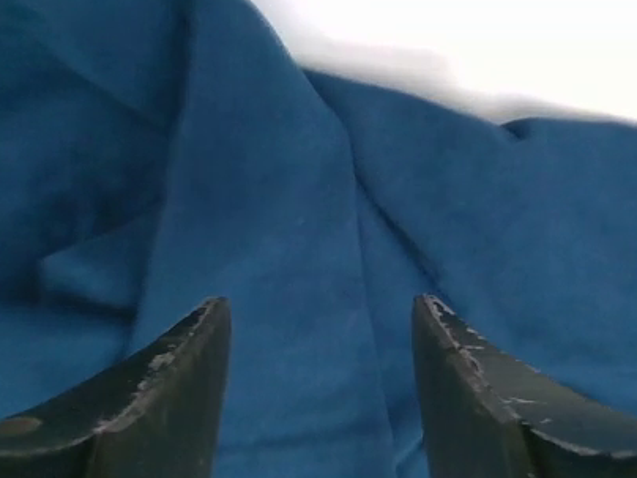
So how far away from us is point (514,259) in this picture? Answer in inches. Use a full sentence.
From where the picture was taken, point (514,259) is about 8.1 in away.

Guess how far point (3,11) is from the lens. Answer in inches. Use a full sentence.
In camera coordinates, point (3,11) has a depth of 6.7 in.

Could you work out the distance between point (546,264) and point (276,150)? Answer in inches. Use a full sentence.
The distance from point (546,264) to point (276,150) is 3.9 in.

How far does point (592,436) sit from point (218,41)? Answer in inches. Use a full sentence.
The Euclidean distance from point (218,41) to point (592,436) measures 5.3 in.

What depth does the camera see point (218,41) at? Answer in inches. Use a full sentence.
Looking through the camera, point (218,41) is about 6.5 in away.

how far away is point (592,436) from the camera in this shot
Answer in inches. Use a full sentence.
The camera is separated from point (592,436) by 2.7 in.

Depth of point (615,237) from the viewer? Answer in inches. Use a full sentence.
The estimated depth of point (615,237) from the camera is 8.2 in.

